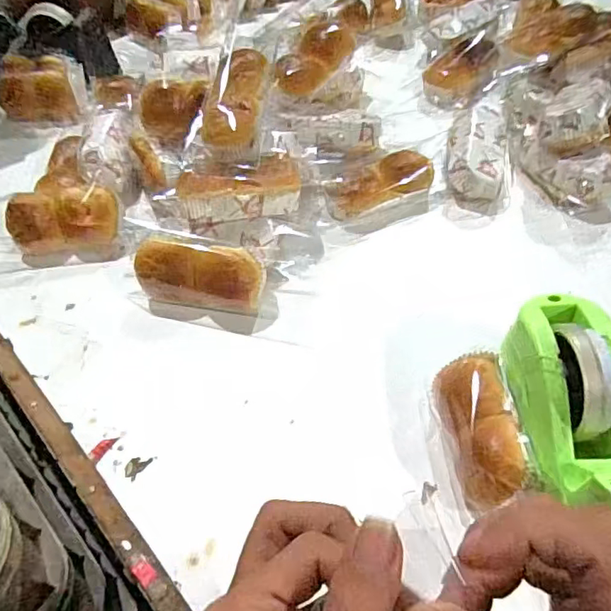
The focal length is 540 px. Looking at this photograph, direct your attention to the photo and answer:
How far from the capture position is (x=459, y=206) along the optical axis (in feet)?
2.26

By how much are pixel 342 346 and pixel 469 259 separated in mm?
188

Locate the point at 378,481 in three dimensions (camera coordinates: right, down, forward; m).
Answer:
(0.063, 0.154, 0.475)

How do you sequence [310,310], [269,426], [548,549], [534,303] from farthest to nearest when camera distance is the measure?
[310,310]
[269,426]
[534,303]
[548,549]

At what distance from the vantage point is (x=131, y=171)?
0.73m

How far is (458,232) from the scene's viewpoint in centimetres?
65.8

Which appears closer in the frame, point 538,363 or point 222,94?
point 538,363

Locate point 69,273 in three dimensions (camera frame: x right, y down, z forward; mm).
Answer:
(-286, -38, 661)

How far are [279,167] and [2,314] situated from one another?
13.95 inches

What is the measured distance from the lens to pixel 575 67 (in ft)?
2.47

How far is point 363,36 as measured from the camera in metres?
0.95

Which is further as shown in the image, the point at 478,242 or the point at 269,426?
the point at 478,242

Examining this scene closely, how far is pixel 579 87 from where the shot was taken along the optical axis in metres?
0.70

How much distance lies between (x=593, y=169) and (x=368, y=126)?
0.914 ft

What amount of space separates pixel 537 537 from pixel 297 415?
37.4 cm

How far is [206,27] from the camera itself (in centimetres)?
103.1

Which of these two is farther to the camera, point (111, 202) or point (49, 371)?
point (111, 202)

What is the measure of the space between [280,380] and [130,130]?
43.0cm

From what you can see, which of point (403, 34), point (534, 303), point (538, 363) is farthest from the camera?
point (403, 34)

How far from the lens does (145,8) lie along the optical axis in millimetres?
1001

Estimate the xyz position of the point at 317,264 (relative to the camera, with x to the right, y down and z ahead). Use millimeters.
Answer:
(15, -48, 643)

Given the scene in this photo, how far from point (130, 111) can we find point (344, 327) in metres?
0.47

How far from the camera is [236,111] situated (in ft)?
2.03
